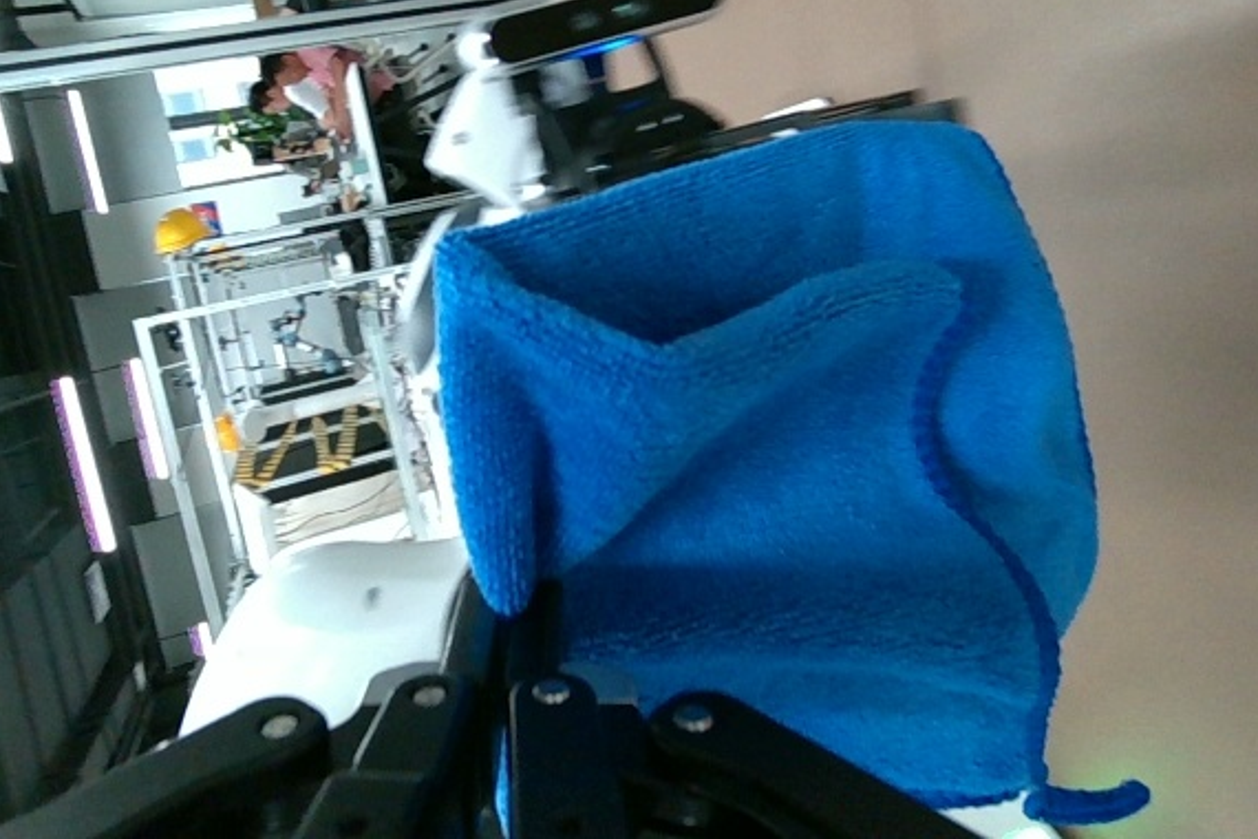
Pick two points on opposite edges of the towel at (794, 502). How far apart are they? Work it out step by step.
Real span ≈ 10.8 cm
Endpoints: (471, 556), (1089, 453)
Span in the image = √((1089 - 471)² + (556 - 453)²) = 627 px
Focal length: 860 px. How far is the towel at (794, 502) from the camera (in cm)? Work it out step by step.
Depth = focal length × real span / span in the image = 860 × 10.8 / 627 = 14.8 cm
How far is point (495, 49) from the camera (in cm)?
34.6
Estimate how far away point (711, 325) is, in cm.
14.5
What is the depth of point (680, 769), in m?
0.104
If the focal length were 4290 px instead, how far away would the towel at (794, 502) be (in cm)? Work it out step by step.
Depth = focal length × real span / span in the image = 4290 × 10.8 / 627 = 73.9 cm
